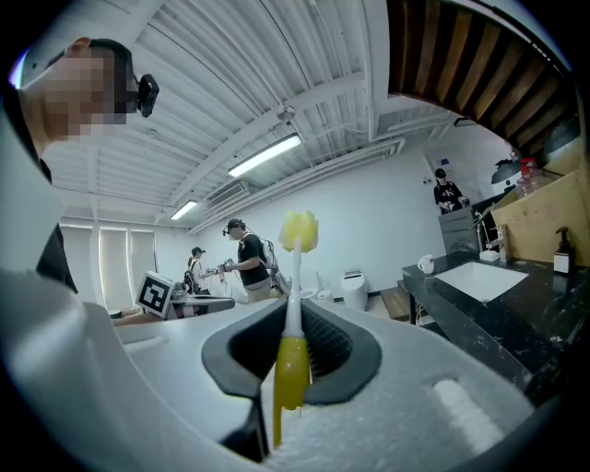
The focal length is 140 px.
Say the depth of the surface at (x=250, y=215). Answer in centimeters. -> It's roughly 348.6cm from the lens.
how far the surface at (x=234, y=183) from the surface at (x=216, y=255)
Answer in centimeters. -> That's roughly 247.9cm.
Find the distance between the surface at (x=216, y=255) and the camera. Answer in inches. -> 157.1in, roughly.
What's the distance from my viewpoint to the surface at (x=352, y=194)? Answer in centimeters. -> Depth: 251.2cm.
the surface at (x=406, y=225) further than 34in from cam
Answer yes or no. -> yes
